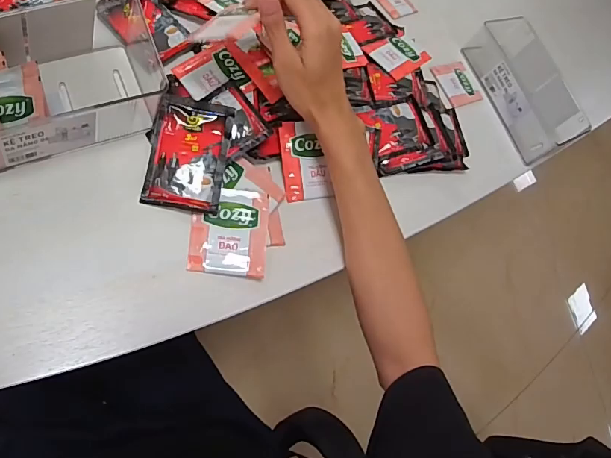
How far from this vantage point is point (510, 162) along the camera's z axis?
23.06 inches

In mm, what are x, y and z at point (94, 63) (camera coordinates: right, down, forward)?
(-202, -154, 386)

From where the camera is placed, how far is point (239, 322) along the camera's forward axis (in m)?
1.098

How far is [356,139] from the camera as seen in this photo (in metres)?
0.405

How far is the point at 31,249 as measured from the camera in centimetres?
31.8

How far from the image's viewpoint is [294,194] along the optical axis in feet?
1.436

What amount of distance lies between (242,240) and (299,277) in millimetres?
63

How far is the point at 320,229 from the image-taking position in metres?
0.434

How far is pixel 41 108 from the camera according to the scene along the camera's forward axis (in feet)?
1.013

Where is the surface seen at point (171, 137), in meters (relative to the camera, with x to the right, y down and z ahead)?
(-0.117, -0.079, 0.386)

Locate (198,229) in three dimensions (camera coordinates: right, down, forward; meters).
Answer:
(-0.090, 0.001, 0.381)

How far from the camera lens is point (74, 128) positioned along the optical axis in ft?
1.061

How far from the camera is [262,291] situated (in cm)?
39.3
